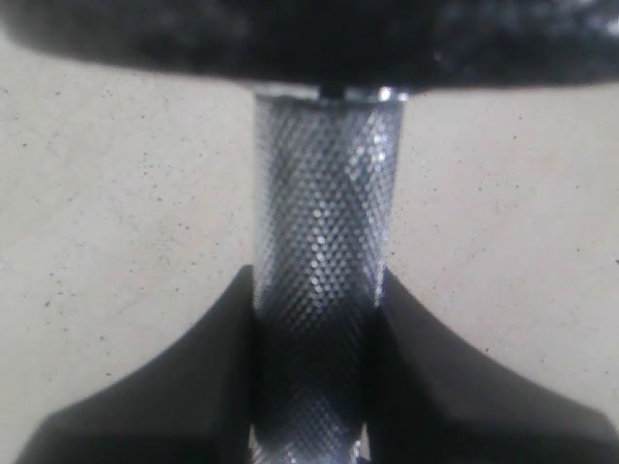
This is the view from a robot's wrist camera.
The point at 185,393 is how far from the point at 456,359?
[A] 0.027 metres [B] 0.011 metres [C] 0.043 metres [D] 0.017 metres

[C] 0.043 metres

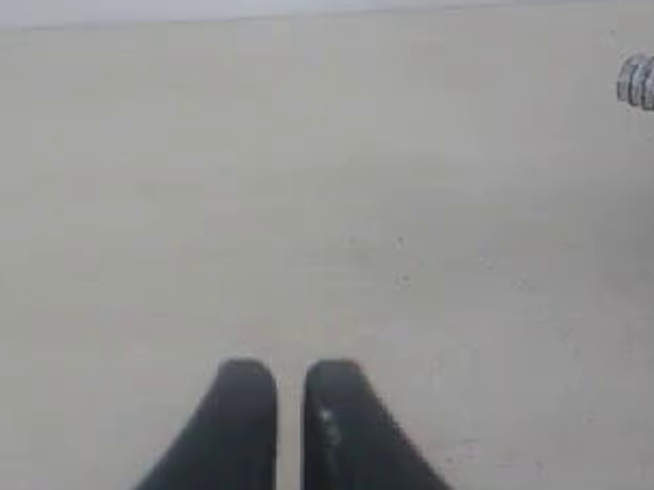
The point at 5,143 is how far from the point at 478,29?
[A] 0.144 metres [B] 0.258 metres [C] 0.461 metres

[B] 0.258 metres

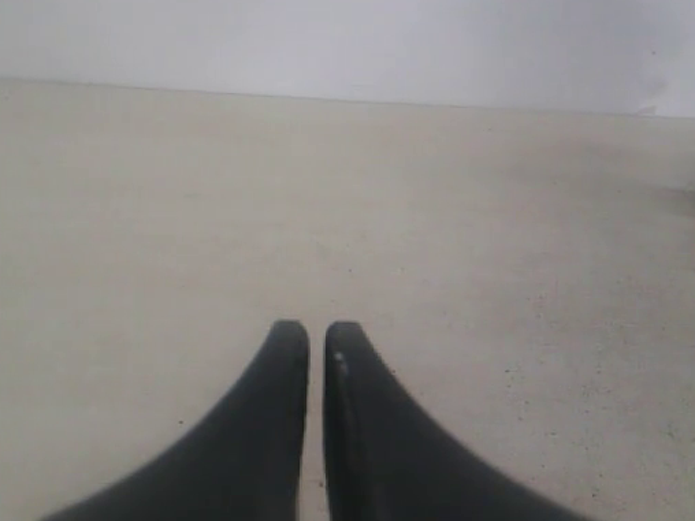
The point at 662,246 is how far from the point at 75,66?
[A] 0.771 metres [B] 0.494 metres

[B] 0.494 metres

